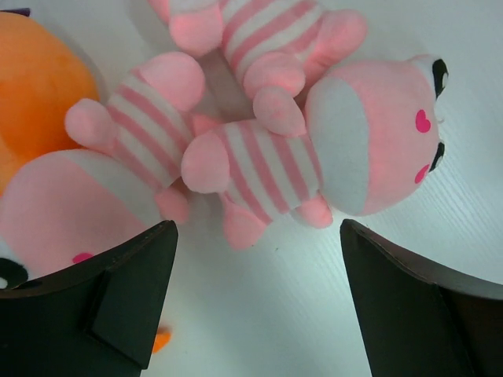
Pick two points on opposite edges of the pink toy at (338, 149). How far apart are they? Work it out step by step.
True size ≈ 16.5 cm
Edge pixels: (224, 206), (435, 101)
Size in the image = √((435 - 224)² + (206 - 101)²) = 236 px
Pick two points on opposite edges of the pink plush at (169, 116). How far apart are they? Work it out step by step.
True size ≈ 8.4 cm
Edge pixels: (127, 166), (203, 77)
Size in the image = √((203 - 127)² + (166 - 77)²) = 117 px
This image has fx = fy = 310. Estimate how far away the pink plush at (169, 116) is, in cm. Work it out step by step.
Distance from the camera = focal length × true size / size in the image = 310 × 8.4 / 117 = 22.3 cm
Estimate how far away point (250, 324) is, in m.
0.292
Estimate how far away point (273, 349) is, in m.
0.291
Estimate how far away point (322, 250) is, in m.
0.284
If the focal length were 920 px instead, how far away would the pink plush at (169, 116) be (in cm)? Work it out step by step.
Distance from the camera = focal length × true size / size in the image = 920 × 8.4 / 117 = 66.1 cm
